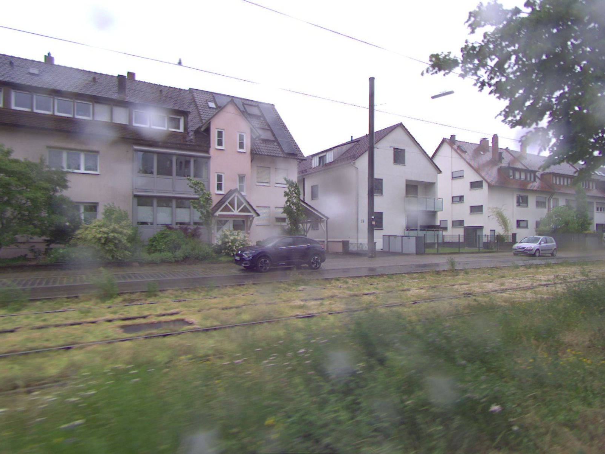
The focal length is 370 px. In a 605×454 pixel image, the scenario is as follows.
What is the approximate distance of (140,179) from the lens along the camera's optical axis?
21442 mm

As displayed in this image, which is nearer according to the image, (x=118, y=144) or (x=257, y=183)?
(x=118, y=144)

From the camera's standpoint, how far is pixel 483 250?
29.4 meters

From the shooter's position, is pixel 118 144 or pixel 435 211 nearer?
pixel 118 144

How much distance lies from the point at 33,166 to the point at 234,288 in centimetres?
1400

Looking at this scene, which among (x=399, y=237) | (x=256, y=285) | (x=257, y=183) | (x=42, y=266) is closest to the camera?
(x=256, y=285)

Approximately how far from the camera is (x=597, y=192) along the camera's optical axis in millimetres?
50124

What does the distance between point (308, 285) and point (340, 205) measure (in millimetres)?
22365

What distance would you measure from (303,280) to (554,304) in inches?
256

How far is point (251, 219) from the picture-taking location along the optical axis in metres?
25.8

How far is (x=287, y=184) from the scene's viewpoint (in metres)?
23.0

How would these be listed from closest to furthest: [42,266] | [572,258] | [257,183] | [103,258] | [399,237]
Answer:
[42,266]
[103,258]
[572,258]
[257,183]
[399,237]

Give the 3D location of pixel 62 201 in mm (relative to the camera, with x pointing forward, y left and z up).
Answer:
(17399, 11322, 1139)

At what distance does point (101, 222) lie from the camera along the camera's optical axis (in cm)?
1799

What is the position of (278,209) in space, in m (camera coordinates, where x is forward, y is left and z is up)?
(26.89, 1.78, 1.19)

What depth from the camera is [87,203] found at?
18.9 m

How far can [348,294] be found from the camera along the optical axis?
9285 millimetres

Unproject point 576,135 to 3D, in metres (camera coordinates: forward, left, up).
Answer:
(4.88, -3.55, 1.14)

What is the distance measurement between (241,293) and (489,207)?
1470 inches

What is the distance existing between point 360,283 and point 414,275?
3.46 meters

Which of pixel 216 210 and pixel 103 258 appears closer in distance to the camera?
pixel 103 258

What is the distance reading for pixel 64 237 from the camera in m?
18.3

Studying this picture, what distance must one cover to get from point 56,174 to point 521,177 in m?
44.9
